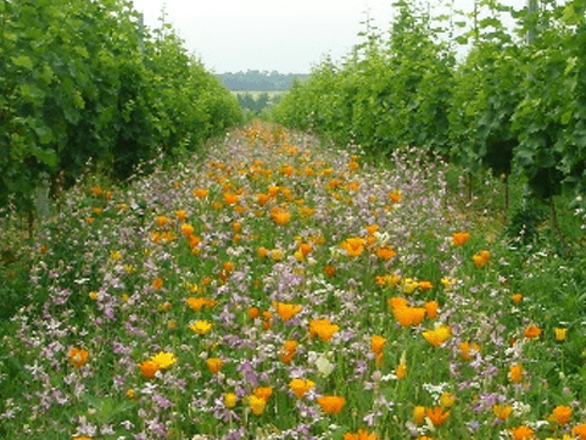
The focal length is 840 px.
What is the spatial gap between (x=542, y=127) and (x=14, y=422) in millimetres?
5560

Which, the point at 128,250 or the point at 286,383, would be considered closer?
the point at 286,383

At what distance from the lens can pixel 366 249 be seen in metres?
5.69

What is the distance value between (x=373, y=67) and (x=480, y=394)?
43.6 feet

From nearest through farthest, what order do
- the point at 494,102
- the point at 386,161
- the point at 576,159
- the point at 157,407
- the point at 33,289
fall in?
the point at 157,407 < the point at 33,289 < the point at 576,159 < the point at 494,102 < the point at 386,161

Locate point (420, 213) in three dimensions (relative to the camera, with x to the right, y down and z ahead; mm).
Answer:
(1078, -50, 7119)

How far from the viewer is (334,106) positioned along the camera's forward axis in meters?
22.1

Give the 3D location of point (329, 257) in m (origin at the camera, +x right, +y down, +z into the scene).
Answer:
(0.25, 0.26, 5.77)

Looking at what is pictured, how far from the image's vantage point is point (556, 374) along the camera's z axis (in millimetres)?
4204

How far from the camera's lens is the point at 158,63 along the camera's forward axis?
14.2 m

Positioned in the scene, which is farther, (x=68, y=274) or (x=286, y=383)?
(x=68, y=274)

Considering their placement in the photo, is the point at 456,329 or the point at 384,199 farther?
the point at 384,199

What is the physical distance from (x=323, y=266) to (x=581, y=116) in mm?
2355

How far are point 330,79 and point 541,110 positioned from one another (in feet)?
62.2

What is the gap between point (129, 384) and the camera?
143 inches

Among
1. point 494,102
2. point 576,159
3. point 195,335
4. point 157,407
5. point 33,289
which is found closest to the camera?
point 157,407

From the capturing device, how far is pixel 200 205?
7.16 metres

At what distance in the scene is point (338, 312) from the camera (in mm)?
4618

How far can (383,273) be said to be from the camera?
18.5ft

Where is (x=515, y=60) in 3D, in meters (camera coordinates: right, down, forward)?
(2.36, -1.69, 9.01)

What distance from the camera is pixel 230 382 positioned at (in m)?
3.07

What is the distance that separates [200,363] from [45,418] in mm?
752

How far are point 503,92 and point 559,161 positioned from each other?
5.95 ft
